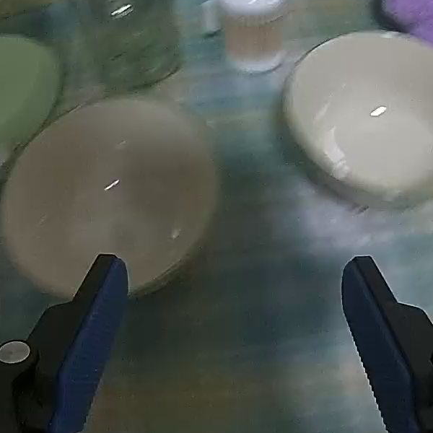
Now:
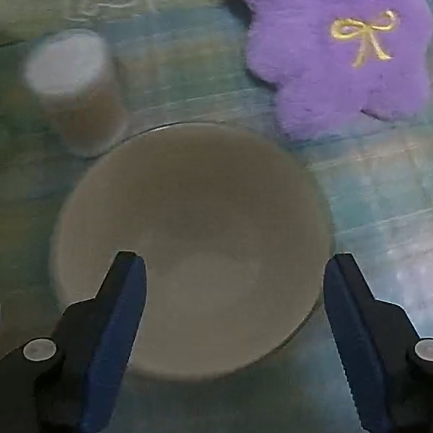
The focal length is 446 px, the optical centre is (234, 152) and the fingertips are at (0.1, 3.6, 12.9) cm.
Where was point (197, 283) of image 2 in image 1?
[384, 158]
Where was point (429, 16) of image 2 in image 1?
out of view
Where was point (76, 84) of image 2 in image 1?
[267, 2]
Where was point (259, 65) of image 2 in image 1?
[400, 8]
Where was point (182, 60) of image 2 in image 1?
[320, 7]
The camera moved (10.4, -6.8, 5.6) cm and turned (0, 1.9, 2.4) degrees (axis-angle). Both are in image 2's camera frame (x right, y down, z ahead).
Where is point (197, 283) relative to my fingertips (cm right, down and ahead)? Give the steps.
In image 1: (384, 158)
Lens distortion: small
With the camera's turn undone = (384, 158) rotated by (0, -1.9, -2.4) degrees = (368, 152)
Parallax in x = 368 - 197 = 171 px
Pixels from centre = 368 - 234 = 134 px
Depth = (focal length * move right - pixels from centre * move ahead) / parallax = (446 * 10.4 - 134 * 5.6) / 171 = (4638.4 - 750.4) / 171 = 3888 / 171 = 22.7 cm
Right of the camera: about -1.9 cm
Down from the camera: about 6.9 cm
From the fingertips = (right, down, depth) - fingertips = (-1.9, 6.9, 22.7) - (0.1, 3.6, 12.9) = (-2.0, 3.3, 9.8) cm
Would closing now pinch that exact spot? no
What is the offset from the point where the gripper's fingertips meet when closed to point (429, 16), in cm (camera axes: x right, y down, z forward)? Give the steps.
In image 1: out of view, so can't triangulate
Depth: about 27.9 cm
Right of the camera: about 13.6 cm
Down from the camera: about -9.5 cm
From the fingertips = (right, down, depth) - fingertips = (13.6, -9.5, 27.9) - (0.1, 3.6, 12.9) = (13.5, -13.1, 15.0) cm
Would closing now pinch that exact spot? no
